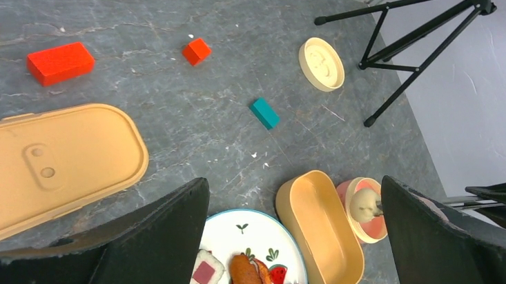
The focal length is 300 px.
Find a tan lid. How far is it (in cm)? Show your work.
Pixel: (74, 154)
Opposite edges: (41, 113), (79, 208)
Size in the image = sqrt((79 - 41)^2 + (208 - 113)^2) = 102 px
True size ≈ 10.0 cm
Depth = focal length * true size / size in the image = 300 * 10.0 / 102 = 29.4 cm
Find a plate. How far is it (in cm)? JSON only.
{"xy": [240, 230], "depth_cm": 39.5}
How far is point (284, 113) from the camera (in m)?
0.528
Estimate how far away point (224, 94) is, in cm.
45.5
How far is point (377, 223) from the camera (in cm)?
53.1
